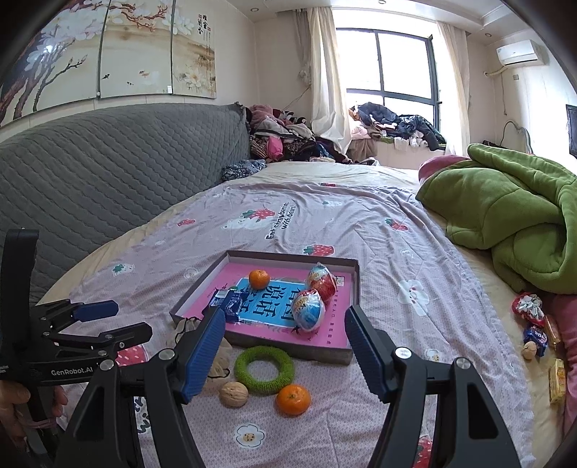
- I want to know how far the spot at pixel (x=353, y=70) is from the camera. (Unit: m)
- 2.393 m
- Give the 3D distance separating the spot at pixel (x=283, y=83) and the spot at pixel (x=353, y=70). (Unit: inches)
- 48.8 in
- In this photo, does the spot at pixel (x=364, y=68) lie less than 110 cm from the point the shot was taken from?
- no
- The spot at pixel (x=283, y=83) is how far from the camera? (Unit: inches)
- 87.3 in
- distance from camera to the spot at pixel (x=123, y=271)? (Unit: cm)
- 48.3 cm
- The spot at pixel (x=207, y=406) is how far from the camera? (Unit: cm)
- 21.5 cm
